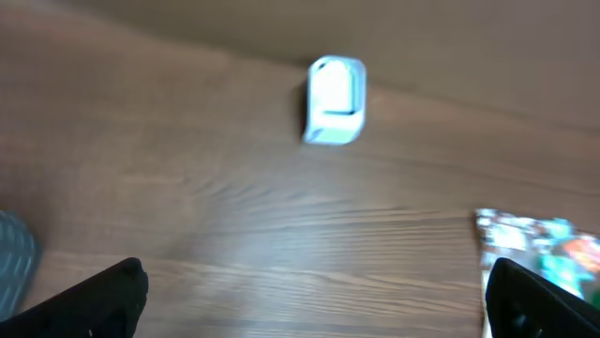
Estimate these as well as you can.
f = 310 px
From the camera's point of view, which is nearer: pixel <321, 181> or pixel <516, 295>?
Pixel <516, 295>

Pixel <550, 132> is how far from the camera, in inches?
27.6 inches

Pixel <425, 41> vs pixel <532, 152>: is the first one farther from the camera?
No

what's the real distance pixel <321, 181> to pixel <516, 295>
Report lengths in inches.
18.0 inches

